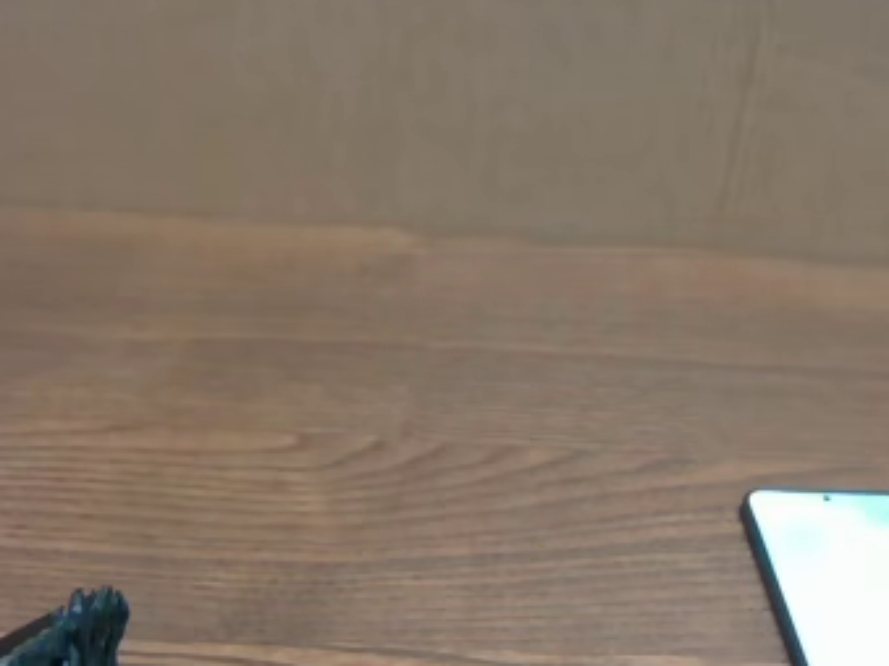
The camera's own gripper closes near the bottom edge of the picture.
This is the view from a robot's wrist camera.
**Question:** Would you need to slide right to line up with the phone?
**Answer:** yes

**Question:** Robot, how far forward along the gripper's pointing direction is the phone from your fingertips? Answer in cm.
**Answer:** 19.1

